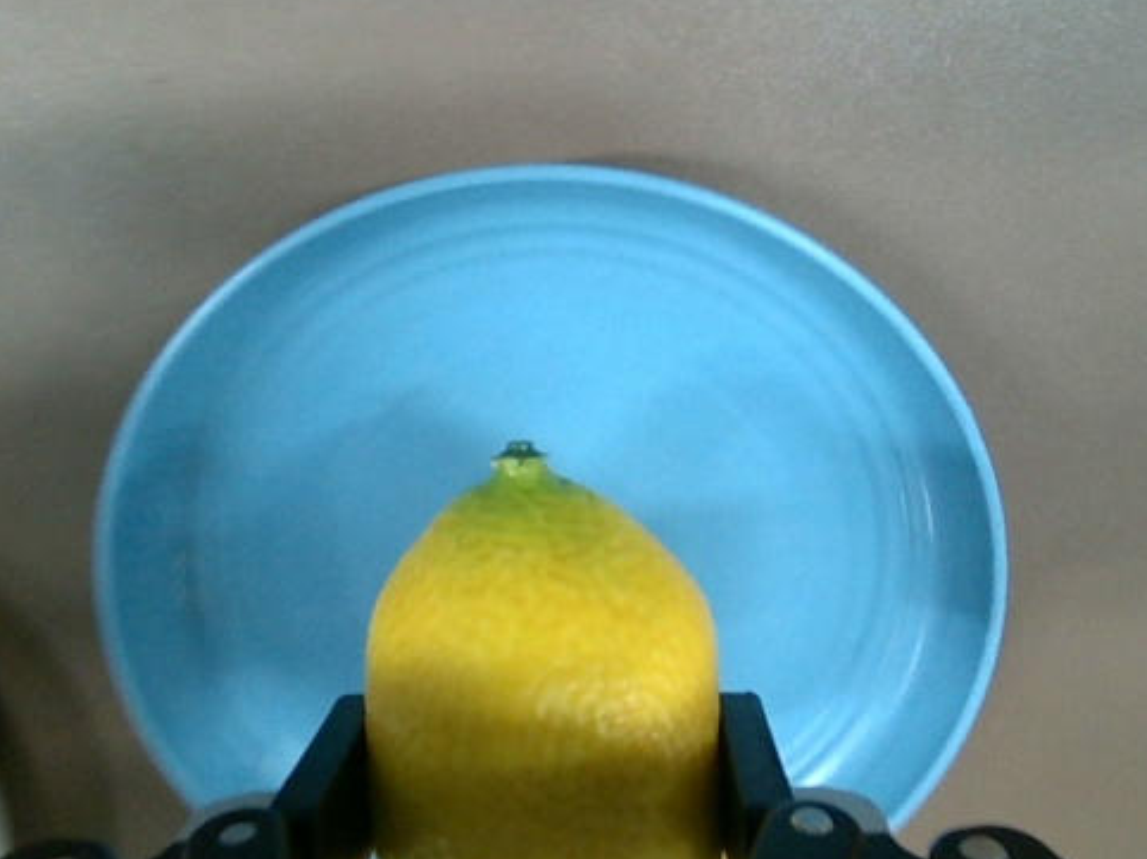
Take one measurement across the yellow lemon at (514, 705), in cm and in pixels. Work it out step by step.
Actual size ≈ 5.4 cm
Edge pixels: (364, 714), (716, 695)
Size in the image = sqrt((716 - 364)^2 + (714 - 695)^2) = 353 px
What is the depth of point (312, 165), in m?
0.202
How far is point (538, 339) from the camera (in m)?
0.204
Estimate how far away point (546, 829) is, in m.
0.125
